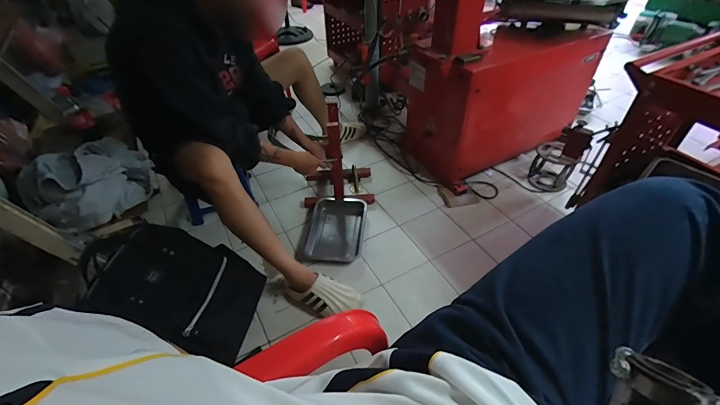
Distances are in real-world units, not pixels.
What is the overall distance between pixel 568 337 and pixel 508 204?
3.499 ft

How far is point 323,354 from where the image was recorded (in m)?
0.464

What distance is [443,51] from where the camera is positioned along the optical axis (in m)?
1.187

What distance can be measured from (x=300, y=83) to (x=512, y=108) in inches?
34.11

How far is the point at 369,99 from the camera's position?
6.231 feet

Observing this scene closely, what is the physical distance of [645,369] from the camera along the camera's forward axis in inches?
9.65

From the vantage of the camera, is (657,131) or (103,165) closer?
(103,165)

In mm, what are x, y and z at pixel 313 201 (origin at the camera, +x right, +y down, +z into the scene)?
(-185, -5, 1403)

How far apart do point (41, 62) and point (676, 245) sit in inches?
76.23

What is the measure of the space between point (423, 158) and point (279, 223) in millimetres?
664

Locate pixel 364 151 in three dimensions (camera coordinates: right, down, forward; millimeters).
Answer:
(23, -241, 1663)

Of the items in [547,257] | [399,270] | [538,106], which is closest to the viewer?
[547,257]

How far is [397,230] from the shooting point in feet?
4.361

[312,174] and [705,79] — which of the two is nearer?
[705,79]

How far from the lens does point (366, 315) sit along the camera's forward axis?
52.7 cm

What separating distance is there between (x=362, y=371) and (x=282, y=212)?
3.424 ft

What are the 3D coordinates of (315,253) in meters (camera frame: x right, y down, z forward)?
(-0.154, 0.179, 1.225)

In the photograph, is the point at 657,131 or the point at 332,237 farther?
the point at 332,237

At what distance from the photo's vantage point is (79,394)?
0.216 meters

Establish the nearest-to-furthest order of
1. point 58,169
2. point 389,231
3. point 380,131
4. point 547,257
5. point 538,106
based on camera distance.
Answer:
point 547,257, point 58,169, point 389,231, point 538,106, point 380,131

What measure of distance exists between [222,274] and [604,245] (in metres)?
0.884

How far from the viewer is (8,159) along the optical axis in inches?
44.33

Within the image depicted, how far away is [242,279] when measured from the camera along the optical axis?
38.57 inches
